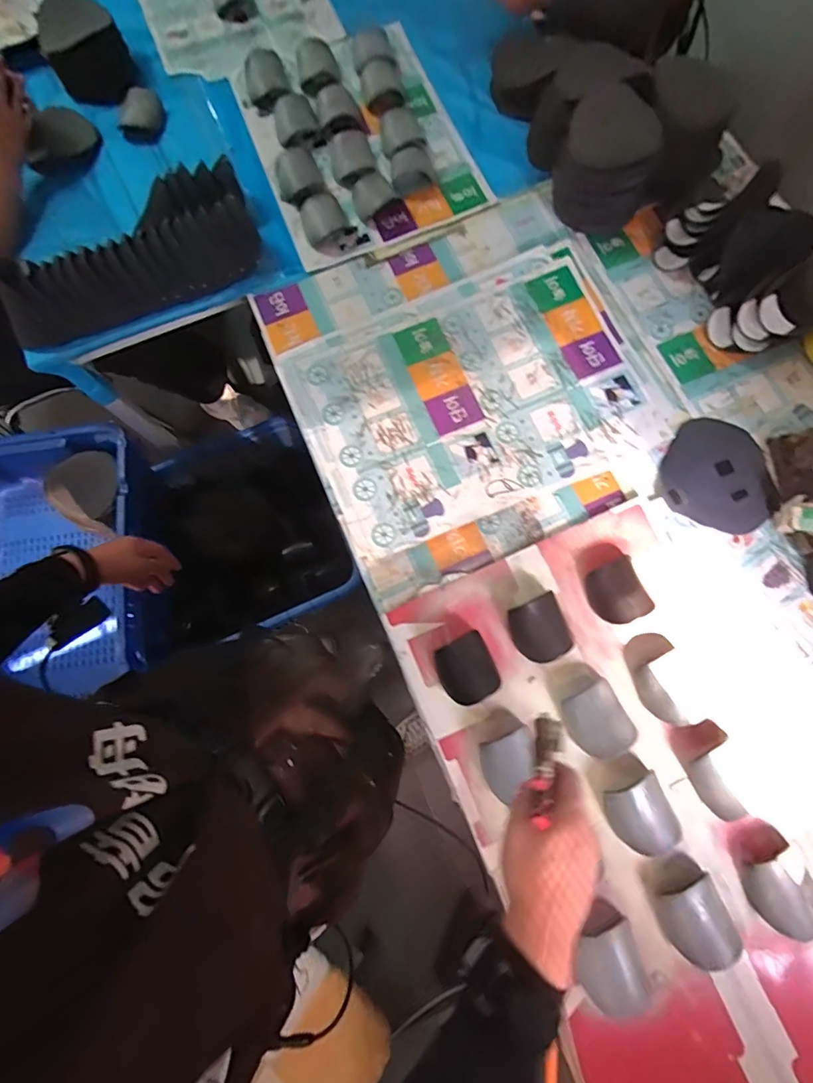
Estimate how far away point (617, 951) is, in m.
0.59
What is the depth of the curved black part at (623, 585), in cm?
71.2
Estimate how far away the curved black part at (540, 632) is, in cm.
69.1
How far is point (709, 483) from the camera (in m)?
0.75
